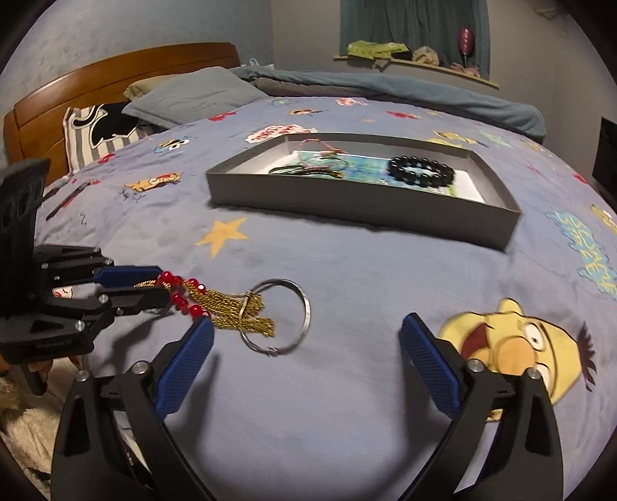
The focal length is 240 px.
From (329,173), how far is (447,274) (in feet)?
0.607

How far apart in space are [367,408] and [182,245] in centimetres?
19.5

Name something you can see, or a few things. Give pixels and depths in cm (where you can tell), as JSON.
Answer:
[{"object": "bed", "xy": [347, 385], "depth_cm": 10.6}, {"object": "metal ring", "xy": [276, 316]}]

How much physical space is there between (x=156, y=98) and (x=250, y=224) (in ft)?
3.198

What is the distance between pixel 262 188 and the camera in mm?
202

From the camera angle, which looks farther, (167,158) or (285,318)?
(167,158)

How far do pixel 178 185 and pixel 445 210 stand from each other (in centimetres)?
33.8

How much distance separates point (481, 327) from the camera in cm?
10.7

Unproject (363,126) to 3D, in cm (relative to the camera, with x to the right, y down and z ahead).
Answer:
(14.0, -30.7, 50.5)

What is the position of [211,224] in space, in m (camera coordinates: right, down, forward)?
(-0.090, -0.028, 0.214)

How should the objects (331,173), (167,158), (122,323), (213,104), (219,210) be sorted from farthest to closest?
(213,104) → (167,158) → (331,173) → (219,210) → (122,323)

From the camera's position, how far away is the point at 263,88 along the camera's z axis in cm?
112.5

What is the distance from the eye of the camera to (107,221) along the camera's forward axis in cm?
24.9

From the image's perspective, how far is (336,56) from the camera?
1.694m

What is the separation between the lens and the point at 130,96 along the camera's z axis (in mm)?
761

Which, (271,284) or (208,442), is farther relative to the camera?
(271,284)

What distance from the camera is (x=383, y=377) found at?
0.343ft

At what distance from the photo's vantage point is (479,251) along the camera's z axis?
0.142 meters
